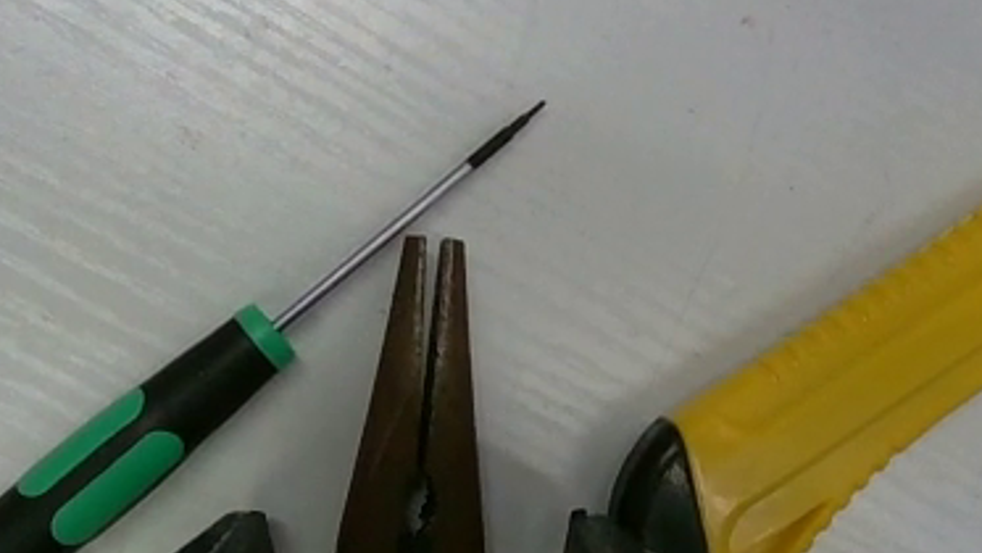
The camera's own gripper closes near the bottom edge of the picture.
Laterally, the black-green screwdriver at column 101, row 470 lies away from the gripper tips by 41mm left.
The lateral shift required before the jaws line up with the yellow utility knife at column 975, row 304 is 82mm right.
The yellow utility knife at column 975, row 304 lies at roughly 150mm from the camera.
The z-distance from the camera to the black-green screwdriver at column 101, row 470 is 137mm.
